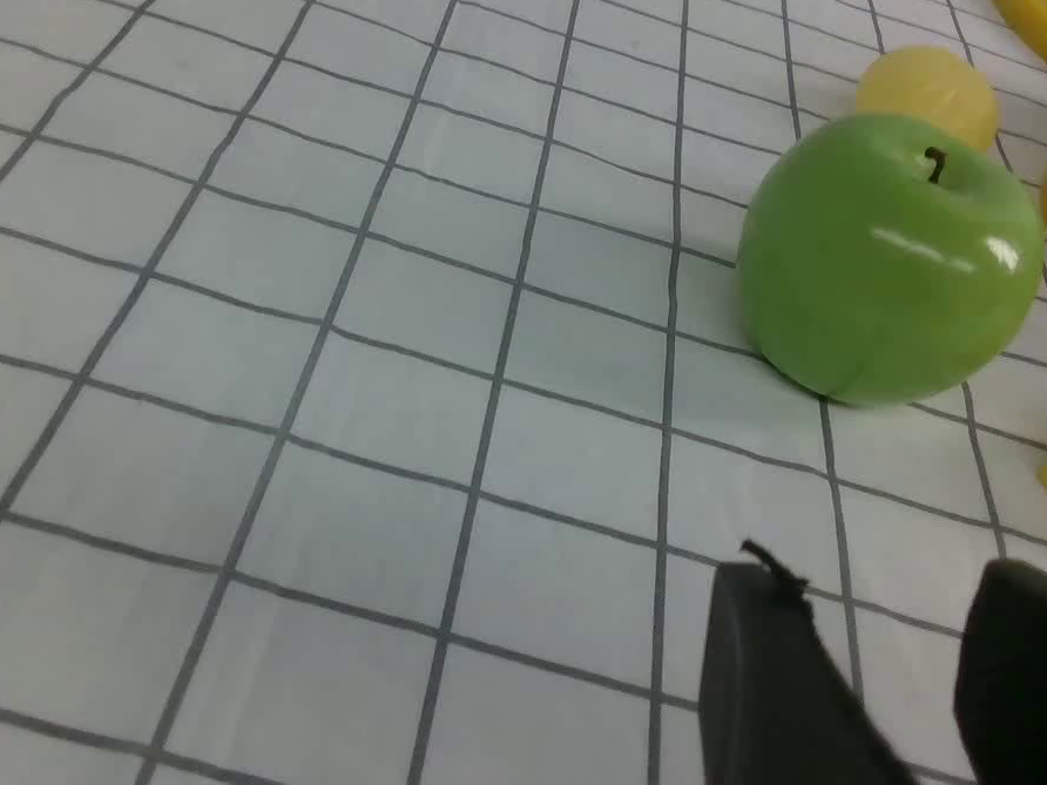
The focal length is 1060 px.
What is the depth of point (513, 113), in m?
0.382
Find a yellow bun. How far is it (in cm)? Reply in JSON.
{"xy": [923, 85], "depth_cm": 39.5}
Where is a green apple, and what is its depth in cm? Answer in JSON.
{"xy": [891, 246], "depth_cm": 27.2}
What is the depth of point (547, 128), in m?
0.383
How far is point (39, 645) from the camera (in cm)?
20.5
